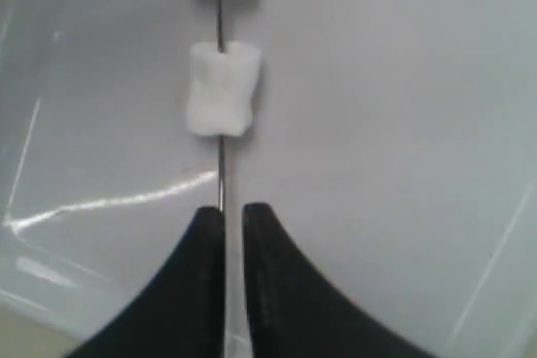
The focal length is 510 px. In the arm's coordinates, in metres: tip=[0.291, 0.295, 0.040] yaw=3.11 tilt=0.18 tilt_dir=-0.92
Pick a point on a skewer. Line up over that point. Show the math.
Skewer: at (221, 175)
Going straight down, the gripper lands at: (248, 176)
Gap right in the picture ≈ -0.009 m
Gap up in the picture ≈ 0.000 m
Picture right, in the arm's axes = (cos(yaw), sin(yaw)) = (cos(3.11), sin(3.11)) = (-1.000, 0.032)
Picture up, in the arm's axes = (-sin(yaw), cos(yaw)) = (-0.032, -1.000)
Move = gap right · picture right + gap up · picture up = -0.009 · (-1.000, 0.032) + 0.000 · (-0.032, -1.000) = (0.009, 0.000) m
New position = tip + move = (0.291, 0.295) + (0.009, 0.000) = (0.300, 0.295) m
Distance to move = √(0.009² + 0.000²) = 0.009 m
Already lined up (within 0.02 m)? 0.009 < 0.02, so yes
